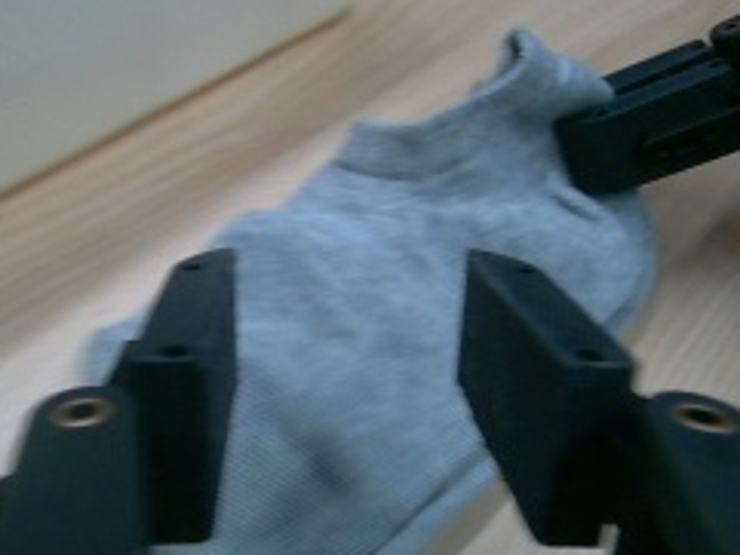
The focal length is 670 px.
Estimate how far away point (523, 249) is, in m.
0.166
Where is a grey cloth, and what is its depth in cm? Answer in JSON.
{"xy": [360, 464], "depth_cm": 12.2}
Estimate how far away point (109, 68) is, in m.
0.178
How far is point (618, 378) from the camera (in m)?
0.069
